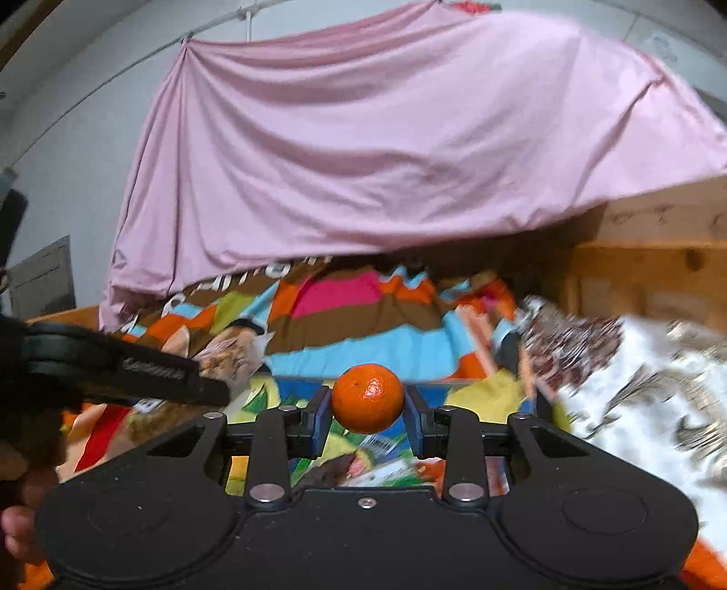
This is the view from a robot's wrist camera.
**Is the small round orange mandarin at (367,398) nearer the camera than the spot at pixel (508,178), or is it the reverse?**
small round orange mandarin at (367,398)

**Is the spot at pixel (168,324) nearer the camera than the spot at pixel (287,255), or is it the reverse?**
spot at pixel (168,324)

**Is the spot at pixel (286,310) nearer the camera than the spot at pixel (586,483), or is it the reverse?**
spot at pixel (586,483)

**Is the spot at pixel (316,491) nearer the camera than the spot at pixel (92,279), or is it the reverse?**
spot at pixel (316,491)

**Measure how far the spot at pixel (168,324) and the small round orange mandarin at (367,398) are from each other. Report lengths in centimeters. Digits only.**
53.8

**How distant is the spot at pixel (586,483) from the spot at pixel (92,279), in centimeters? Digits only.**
161.2

